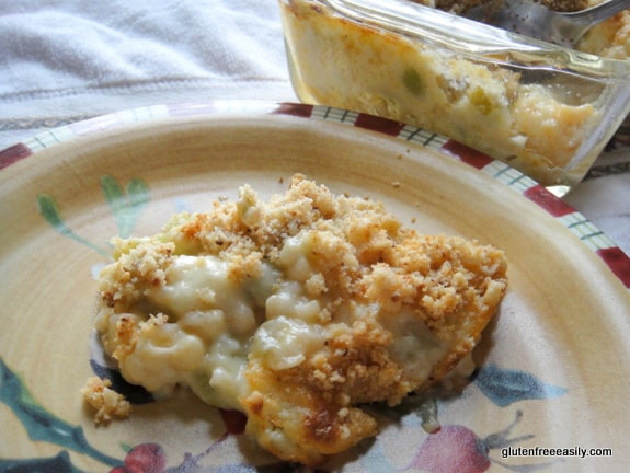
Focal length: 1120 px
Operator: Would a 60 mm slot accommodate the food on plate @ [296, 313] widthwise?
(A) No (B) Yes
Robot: (A) No
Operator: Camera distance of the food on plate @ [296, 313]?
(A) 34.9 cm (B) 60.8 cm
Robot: (A) 34.9 cm
